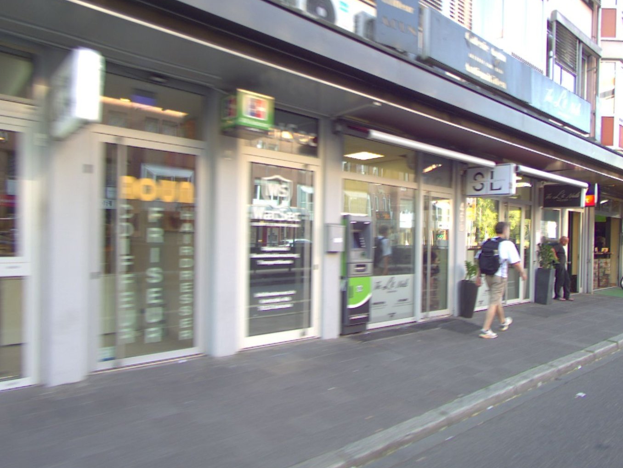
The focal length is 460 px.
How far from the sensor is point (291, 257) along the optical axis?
19.4 feet

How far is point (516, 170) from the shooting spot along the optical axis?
870 cm

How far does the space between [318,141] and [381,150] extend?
220 centimetres

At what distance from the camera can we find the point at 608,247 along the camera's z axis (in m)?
14.7

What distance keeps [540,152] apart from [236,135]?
6.39m

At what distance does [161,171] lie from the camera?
255 inches

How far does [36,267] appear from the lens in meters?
4.14

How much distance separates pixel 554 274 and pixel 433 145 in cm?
576

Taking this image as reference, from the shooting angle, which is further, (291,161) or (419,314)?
(419,314)

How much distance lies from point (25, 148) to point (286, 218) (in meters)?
2.94

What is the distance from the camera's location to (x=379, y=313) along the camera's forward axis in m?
7.09

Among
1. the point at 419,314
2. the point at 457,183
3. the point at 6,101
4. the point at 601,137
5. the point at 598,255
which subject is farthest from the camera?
the point at 598,255

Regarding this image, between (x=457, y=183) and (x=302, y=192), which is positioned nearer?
(x=302, y=192)

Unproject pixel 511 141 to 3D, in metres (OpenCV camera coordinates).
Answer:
(3.49, -1.55, 7.95)

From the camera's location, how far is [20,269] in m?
4.06

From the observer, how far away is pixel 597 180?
11.3 metres

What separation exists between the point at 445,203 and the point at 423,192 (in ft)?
3.65

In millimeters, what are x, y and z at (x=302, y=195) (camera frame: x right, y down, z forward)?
(-131, -518, 6453)

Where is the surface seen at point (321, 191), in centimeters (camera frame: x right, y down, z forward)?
(14, -56, 633)

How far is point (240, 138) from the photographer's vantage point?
17.8 ft

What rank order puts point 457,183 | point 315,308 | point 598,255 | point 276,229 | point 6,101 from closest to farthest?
point 6,101 < point 276,229 < point 315,308 < point 457,183 < point 598,255

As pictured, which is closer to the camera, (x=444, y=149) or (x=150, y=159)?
(x=150, y=159)

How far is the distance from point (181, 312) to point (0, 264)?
2.45 m
